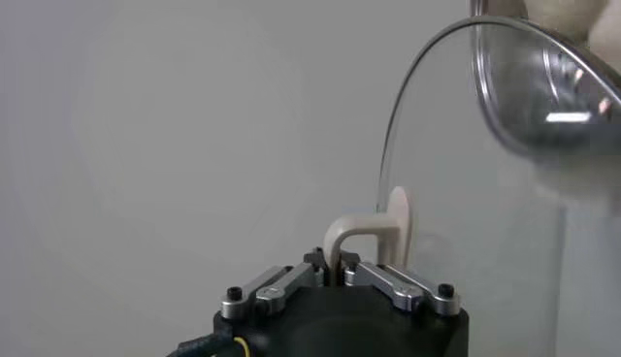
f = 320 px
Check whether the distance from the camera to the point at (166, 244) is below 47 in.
yes
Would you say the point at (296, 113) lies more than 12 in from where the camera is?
yes
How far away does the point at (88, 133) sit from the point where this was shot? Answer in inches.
24.9
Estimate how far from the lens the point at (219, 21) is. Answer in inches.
22.3
